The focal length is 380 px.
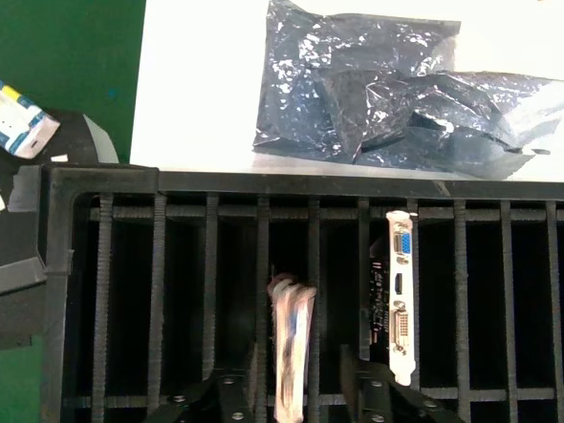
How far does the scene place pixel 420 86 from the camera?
335 mm

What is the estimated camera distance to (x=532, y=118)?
1.106 ft

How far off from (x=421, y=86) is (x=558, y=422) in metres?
0.29

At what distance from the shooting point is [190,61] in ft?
1.37

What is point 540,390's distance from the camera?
275mm

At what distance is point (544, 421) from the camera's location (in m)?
0.28

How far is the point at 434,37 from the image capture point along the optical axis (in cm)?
44.2

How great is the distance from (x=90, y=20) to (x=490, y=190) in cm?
123.5

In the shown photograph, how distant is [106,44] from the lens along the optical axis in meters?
1.11

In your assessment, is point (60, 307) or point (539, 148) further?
point (539, 148)

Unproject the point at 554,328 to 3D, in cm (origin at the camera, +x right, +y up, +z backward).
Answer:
(20.4, -8.8, -27.7)

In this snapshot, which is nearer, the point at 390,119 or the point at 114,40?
the point at 390,119

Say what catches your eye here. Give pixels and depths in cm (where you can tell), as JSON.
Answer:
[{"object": "small white packet", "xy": [6, 119], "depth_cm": 76.3}, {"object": "black container", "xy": [66, 270]}, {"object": "empty packaging", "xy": [383, 90], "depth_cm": 33.0}, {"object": "graphics card", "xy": [292, 353]}]

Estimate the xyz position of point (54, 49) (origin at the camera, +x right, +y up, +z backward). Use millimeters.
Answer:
(-673, 479, -1094)

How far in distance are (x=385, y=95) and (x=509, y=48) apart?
0.798 ft

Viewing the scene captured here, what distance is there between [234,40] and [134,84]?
0.80 m

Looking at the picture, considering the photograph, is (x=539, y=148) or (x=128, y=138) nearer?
(x=539, y=148)

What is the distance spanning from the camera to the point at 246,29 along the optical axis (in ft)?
1.40
